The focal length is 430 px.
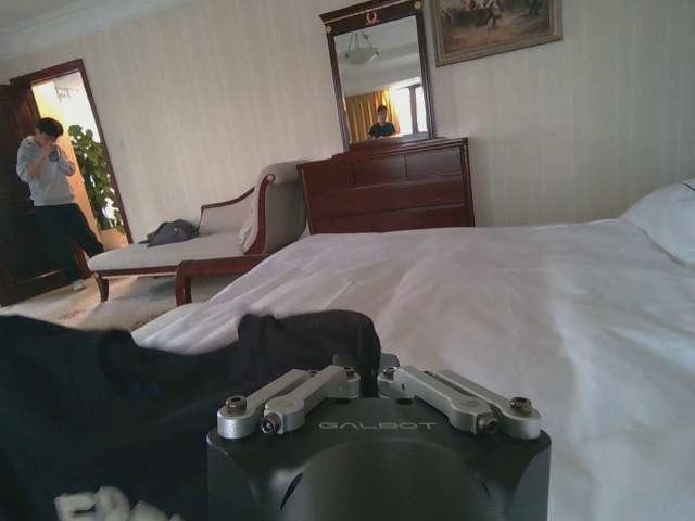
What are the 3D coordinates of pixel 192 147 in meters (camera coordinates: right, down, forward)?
(-1.315, -1.031, 3.720)

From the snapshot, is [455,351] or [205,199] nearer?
[455,351]

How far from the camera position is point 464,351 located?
567 millimetres

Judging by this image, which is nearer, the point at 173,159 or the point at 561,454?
the point at 561,454

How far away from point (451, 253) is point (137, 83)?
12.241 feet

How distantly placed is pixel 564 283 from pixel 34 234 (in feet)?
15.650

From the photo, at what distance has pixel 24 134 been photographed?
4.020 m

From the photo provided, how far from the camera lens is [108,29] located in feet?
11.933

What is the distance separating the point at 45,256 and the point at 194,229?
166.4 cm

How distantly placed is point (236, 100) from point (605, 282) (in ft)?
11.083

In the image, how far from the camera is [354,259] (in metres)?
1.101

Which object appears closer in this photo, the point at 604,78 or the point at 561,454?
the point at 561,454

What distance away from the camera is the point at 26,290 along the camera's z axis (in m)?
4.005

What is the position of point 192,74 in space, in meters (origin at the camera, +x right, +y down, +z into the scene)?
(-1.251, -1.591, 3.526)

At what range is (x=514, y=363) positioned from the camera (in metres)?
0.518

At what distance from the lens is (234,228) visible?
365.9cm

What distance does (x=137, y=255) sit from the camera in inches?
132.02
